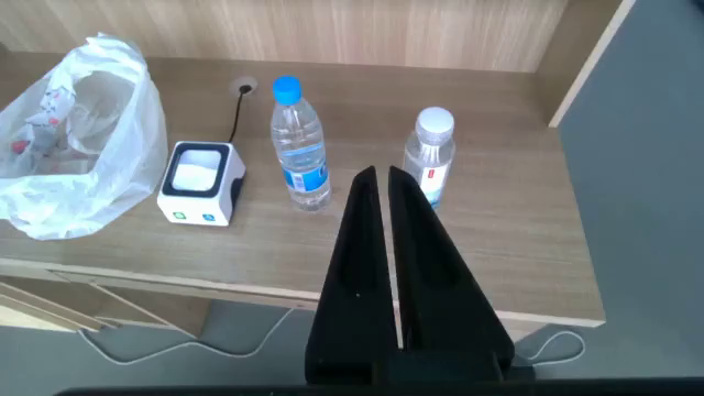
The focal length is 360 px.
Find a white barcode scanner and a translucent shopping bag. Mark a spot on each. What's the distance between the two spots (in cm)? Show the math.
White barcode scanner: pixel (200, 184), depth ~ 53.3 cm
Translucent shopping bag: pixel (76, 139), depth ~ 63.2 cm
Difference in the image plane ~ 27.4 cm
Depth difference = 63.2 - 53.3 = 9.9 cm
Straight-line distance = sqrt(difference in the image plane**2 + depth difference**2) = sqrt(27.4**2 + 9.9**2) = 29.1 cm
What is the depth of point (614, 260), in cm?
126.7
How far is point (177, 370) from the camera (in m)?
1.10
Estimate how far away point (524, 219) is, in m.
0.56
